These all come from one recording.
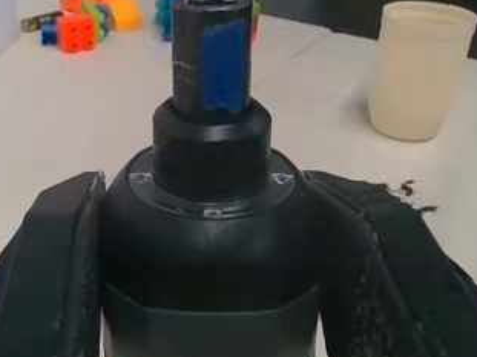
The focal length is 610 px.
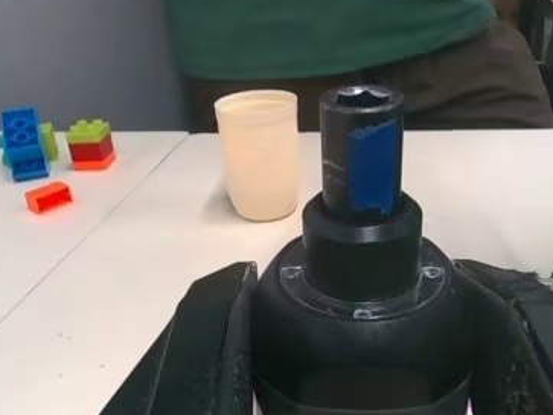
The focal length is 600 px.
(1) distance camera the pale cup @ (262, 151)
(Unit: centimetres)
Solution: I'd estimate 43.4 centimetres.
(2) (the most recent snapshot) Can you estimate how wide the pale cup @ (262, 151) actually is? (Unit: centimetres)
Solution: 5.6 centimetres
